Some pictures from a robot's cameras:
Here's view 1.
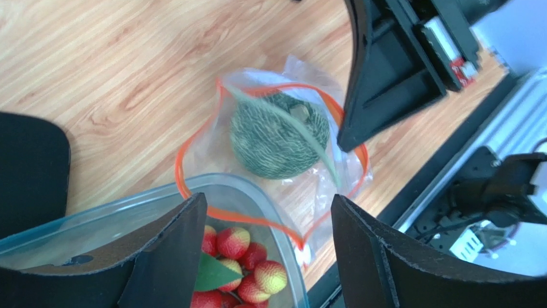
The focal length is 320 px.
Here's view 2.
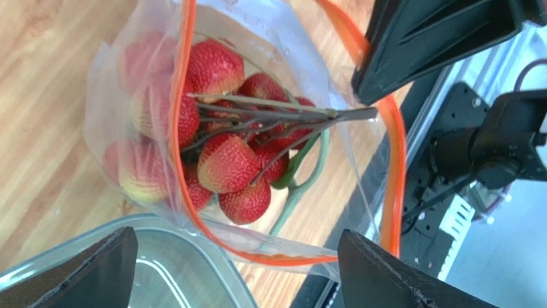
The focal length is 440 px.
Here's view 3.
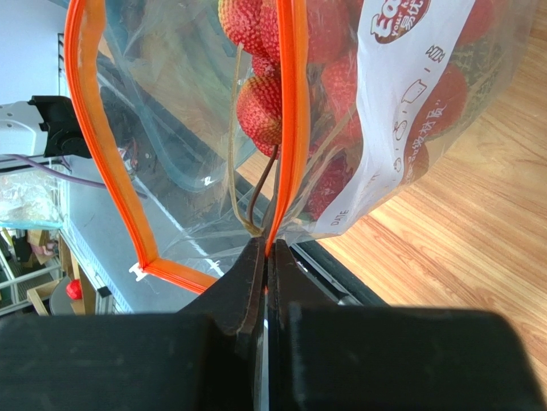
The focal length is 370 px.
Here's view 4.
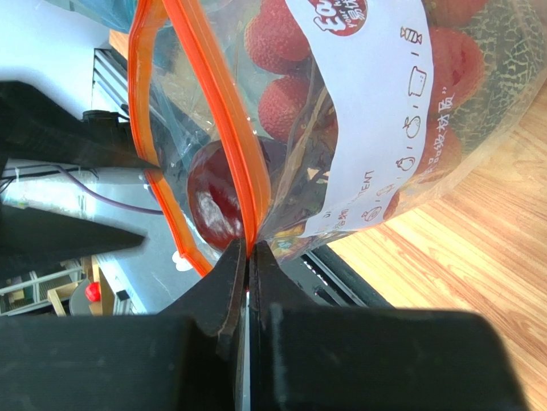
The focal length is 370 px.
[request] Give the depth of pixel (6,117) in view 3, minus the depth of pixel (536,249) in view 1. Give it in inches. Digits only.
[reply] -2.8
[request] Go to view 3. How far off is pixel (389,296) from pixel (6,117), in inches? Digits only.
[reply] 20.4
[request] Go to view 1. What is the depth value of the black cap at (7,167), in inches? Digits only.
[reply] 13.7
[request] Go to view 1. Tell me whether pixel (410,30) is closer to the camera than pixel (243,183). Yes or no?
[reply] Yes.
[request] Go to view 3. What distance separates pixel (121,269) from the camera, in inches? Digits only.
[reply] 32.6
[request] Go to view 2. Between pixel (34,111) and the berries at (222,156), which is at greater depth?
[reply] pixel (34,111)
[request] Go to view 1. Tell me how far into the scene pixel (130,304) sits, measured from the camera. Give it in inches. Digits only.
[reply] 2.7
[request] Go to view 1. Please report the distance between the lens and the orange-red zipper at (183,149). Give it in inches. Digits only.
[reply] 16.9
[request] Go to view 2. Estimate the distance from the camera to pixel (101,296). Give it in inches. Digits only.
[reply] 4.2
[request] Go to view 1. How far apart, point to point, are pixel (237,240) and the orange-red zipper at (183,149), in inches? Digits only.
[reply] 6.0
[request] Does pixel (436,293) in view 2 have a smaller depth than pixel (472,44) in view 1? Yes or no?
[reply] Yes.
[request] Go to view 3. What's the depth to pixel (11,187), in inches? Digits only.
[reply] 34.4
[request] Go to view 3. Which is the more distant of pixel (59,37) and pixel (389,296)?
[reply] pixel (59,37)
